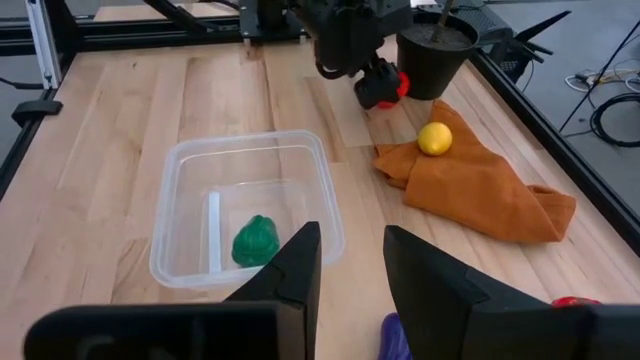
- Name the side of the lemon near [434, 136] where the green pepper near [256, 243] isn't, left or right.
= right
- Would 'it's to the right of the lemon near [434, 136]' be a correct hint for locating the green pepper near [256, 243] in this photo?
= no
- Would the centre of the photo get closer to the orange cloth near [461, 184] if the orange cloth near [461, 184] were nudged slightly leftward?
= yes
